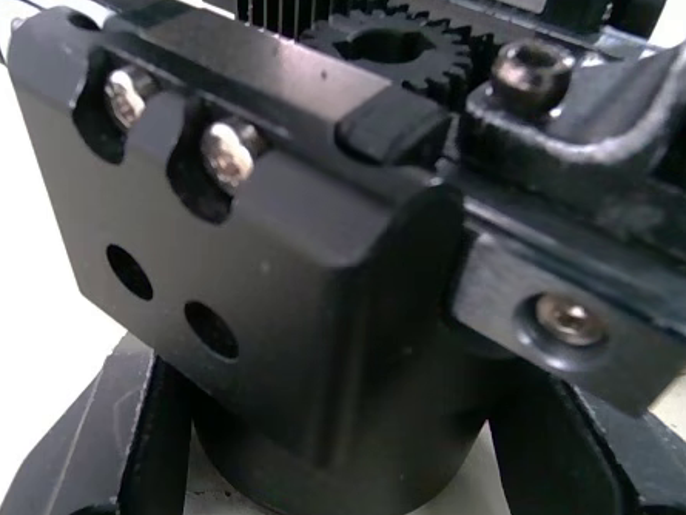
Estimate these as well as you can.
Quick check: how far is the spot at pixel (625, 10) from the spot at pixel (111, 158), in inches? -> around 2.1 in
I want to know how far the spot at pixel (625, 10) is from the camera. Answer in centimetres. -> around 6.5 cm
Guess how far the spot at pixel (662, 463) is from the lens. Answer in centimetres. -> around 6.1 cm
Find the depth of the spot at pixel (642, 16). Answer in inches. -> around 2.6 in
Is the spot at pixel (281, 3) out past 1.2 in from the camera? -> yes
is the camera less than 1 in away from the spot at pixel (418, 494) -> no
